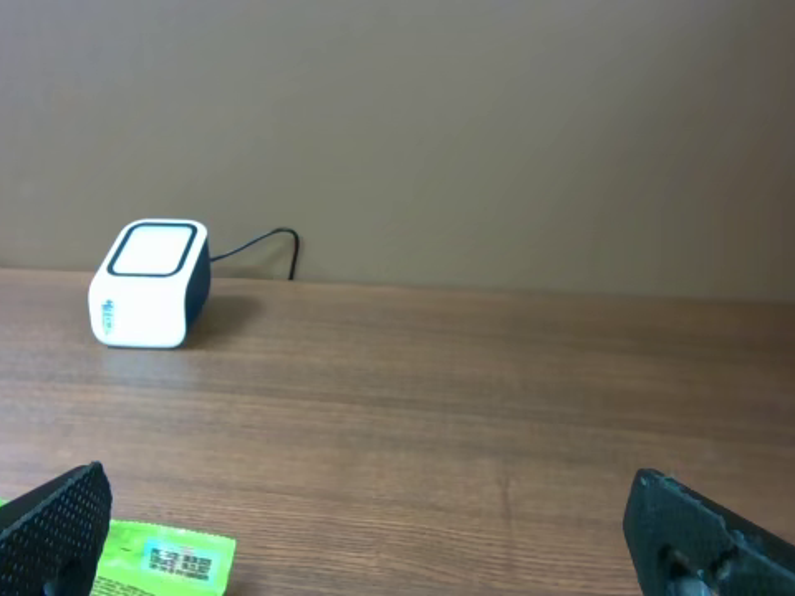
**Is the green snack packet leftwards compared to the claw?**
Yes

**distance from camera to the green snack packet?**
26.6 cm or so.

**Find the gripper-frame vertical offset from the pointing axis to the green snack packet.**
16.0 cm down in the wrist view.

